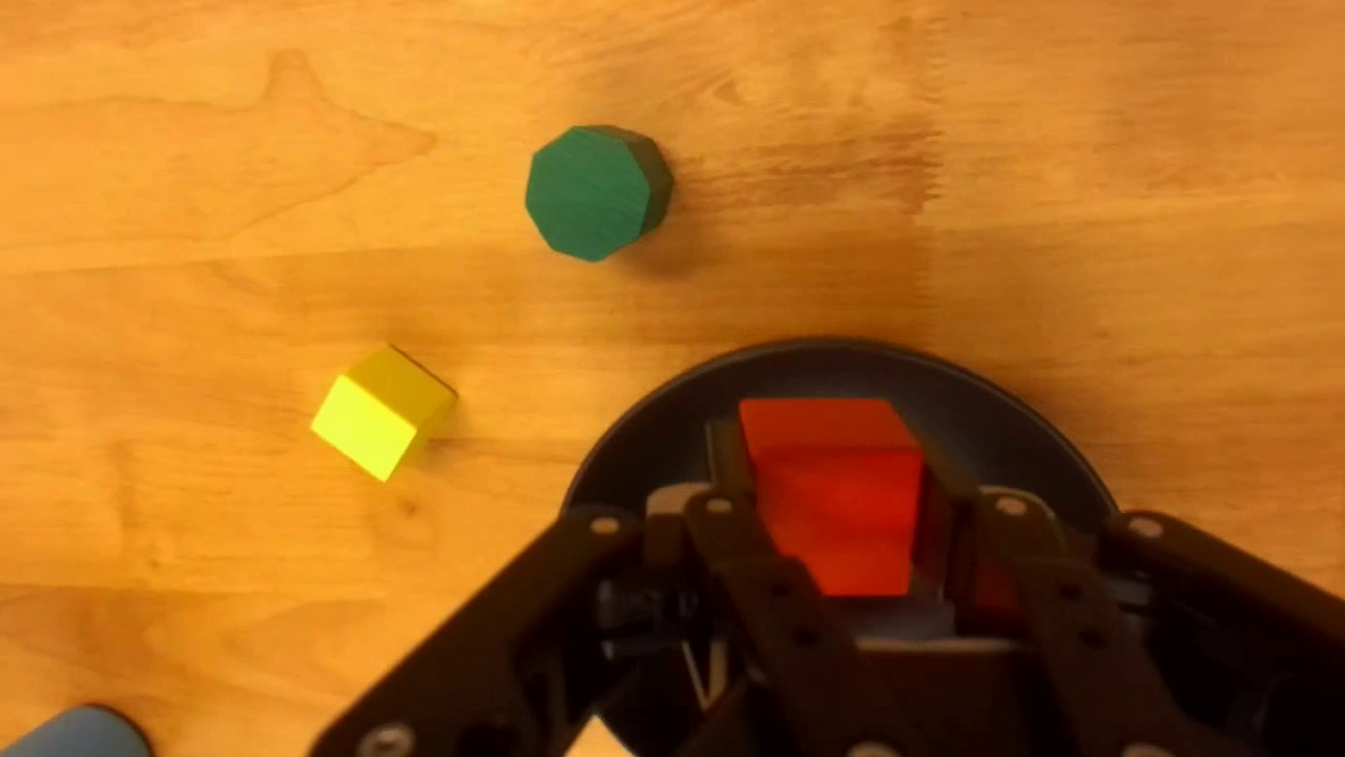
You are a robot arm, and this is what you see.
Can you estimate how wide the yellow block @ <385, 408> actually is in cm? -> 3.8
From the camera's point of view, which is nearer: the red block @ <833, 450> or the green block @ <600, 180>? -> red block
